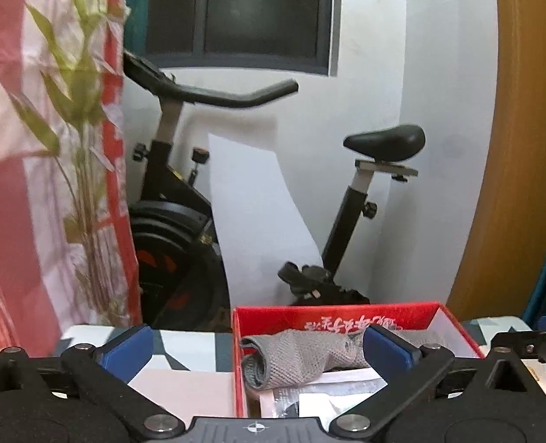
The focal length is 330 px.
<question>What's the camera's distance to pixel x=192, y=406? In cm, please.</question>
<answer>37 cm</answer>
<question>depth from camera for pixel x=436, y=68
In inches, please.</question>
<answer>35 in</answer>
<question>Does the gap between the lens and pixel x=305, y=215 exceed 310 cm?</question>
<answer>nope</answer>
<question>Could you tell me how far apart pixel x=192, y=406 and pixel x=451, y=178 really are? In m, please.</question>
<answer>0.87 m</answer>
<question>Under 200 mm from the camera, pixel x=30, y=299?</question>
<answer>nope</answer>
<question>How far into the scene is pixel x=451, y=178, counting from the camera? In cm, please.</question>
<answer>84 cm</answer>
